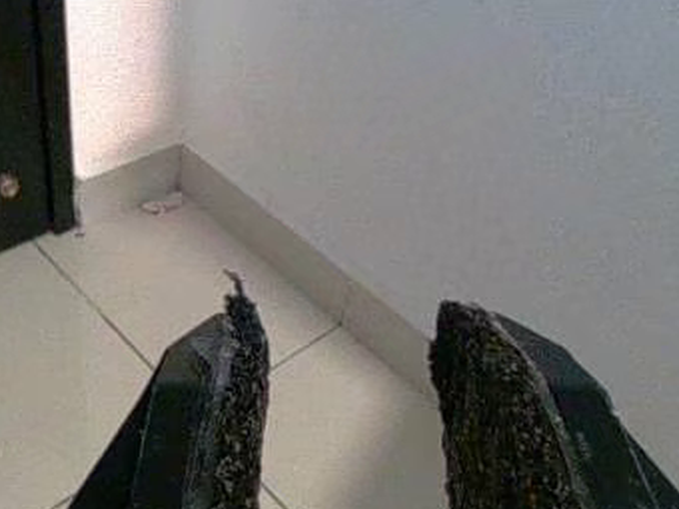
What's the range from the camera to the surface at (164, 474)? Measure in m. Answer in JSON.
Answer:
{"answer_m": 0.074}
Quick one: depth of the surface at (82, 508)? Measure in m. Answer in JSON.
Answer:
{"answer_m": 0.075}
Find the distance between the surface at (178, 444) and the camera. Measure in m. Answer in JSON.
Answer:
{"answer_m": 0.077}
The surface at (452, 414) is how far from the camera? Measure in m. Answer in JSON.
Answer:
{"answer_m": 0.108}
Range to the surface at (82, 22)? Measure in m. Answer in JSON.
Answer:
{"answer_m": 1.015}
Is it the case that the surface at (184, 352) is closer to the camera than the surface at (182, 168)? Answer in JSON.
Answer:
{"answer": true}
